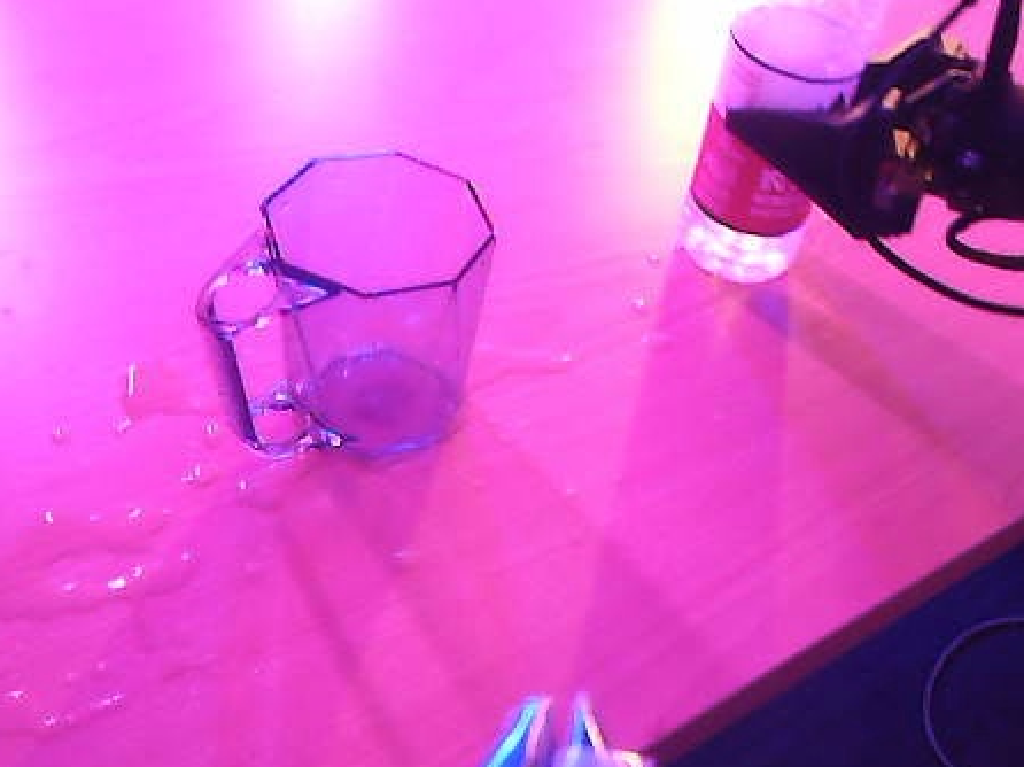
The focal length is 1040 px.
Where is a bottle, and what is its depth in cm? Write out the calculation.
Pixel: (802, 47)
Edges: (738, 16), (863, 64)
Apparent size = √((863 − 738)² + (64 − 16)²) = 134 px
Actual size ≈ 5.9 cm
Distance from the camera = focal length × actual size / apparent size = 1040 × 5.9 / 134 = 45.8 cm
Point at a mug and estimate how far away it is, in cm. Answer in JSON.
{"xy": [347, 306], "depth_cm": 35.7}
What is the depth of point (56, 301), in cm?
45.8
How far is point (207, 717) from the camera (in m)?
0.347
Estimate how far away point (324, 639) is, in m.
0.373
